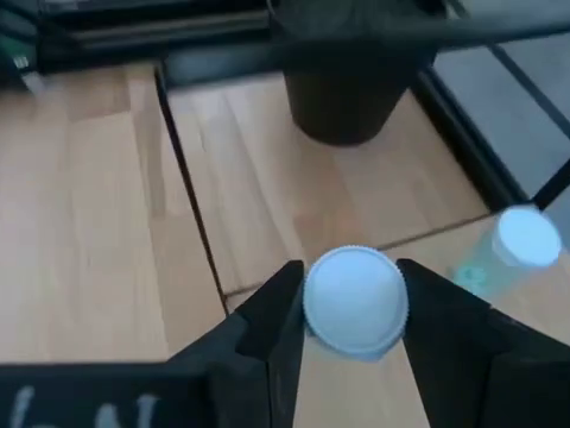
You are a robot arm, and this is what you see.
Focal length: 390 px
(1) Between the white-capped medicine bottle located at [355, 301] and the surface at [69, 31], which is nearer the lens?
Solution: The white-capped medicine bottle located at [355, 301] is the nearer one.
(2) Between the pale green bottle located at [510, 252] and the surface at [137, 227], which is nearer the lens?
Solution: The pale green bottle located at [510, 252] is the nearer one.
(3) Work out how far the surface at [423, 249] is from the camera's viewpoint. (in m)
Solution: Depth: 0.21 m.
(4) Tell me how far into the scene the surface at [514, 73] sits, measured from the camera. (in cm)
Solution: 167 cm from the camera.
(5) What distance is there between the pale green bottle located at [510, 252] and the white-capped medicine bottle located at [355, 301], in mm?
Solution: About 93 mm.
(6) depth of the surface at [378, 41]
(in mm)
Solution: Maybe 118 mm.
